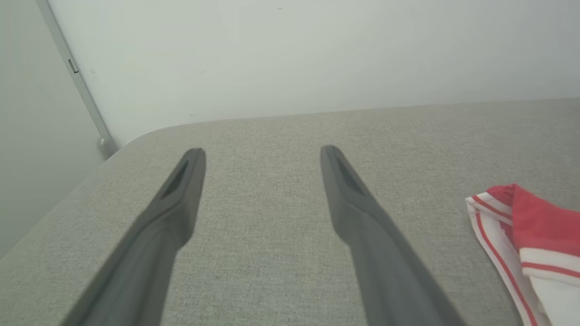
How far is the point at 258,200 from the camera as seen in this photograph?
31.8 centimetres

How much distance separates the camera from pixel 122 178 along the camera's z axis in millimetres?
405

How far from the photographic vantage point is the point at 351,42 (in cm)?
60.1

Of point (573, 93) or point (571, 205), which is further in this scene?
point (573, 93)

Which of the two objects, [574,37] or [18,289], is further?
[574,37]

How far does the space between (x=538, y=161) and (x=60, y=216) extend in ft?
1.844

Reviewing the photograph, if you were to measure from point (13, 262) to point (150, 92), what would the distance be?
53.7cm

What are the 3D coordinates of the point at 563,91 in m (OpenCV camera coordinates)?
(0.583, -0.151, 0.602)

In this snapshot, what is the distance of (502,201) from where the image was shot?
233mm

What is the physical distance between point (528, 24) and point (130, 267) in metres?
0.749

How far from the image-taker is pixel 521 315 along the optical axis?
198 millimetres

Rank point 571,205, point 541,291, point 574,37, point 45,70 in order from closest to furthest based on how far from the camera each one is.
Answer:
point 541,291 < point 571,205 < point 574,37 < point 45,70

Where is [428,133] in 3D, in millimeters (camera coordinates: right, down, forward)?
(184, -41, 388)

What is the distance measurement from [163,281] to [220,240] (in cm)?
21.2

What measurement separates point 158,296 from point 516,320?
0.230m

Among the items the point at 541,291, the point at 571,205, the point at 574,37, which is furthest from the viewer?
the point at 574,37

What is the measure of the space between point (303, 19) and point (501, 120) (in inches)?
16.05

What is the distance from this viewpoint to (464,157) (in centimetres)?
33.0

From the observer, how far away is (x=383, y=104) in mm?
668

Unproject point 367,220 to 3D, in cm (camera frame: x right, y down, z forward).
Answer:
(1.9, 1.4, 7.5)

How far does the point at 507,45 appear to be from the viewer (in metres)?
0.565

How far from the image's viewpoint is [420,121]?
1.385ft

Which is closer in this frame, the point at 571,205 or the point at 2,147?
the point at 571,205
